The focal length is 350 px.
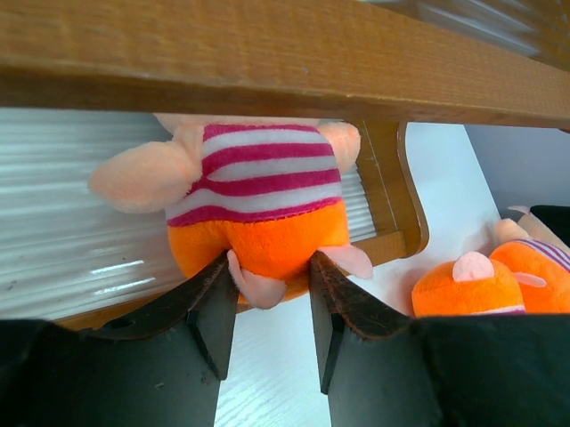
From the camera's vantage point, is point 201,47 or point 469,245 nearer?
point 201,47

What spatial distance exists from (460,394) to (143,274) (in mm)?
168

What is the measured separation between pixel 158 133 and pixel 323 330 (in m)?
0.153

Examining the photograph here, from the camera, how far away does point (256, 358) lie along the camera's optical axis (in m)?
0.199

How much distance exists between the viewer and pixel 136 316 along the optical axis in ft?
0.263

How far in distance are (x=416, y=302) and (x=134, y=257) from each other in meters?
0.198

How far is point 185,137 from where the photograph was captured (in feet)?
0.399

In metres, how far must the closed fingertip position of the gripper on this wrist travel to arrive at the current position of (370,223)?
0.144

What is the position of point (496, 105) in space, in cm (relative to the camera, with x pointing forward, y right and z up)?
(8.6, 5.2, 2.8)

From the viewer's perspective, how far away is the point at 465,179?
384mm

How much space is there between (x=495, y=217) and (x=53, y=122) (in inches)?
16.86

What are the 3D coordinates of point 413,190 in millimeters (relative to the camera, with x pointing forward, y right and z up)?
(258, 94, 21)

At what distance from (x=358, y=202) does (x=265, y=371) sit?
14.1 cm

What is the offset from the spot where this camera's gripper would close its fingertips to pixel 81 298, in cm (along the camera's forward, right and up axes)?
(0.7, -8.8, -2.0)

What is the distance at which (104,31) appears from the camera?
35 mm

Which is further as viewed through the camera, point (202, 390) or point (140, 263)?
point (140, 263)

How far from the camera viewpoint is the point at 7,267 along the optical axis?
14.5cm

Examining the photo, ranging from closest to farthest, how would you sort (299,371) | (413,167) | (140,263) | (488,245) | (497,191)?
(140,263) < (299,371) < (413,167) < (488,245) < (497,191)

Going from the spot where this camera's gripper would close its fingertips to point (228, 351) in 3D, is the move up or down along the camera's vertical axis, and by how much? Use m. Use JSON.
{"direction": "down", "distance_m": 0.030}

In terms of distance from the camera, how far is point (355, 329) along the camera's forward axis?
6.7cm

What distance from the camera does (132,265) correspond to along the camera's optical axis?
17.2 cm

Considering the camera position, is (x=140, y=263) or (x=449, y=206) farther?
(x=449, y=206)

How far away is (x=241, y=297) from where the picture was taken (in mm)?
136

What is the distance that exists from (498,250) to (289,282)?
0.287 metres

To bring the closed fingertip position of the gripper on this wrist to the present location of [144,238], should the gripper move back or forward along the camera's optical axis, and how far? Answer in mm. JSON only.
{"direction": "forward", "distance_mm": 29}

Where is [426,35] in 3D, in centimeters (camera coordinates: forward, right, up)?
(7.3, 2.9, 3.9)

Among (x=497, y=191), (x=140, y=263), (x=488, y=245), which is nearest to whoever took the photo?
(x=140, y=263)
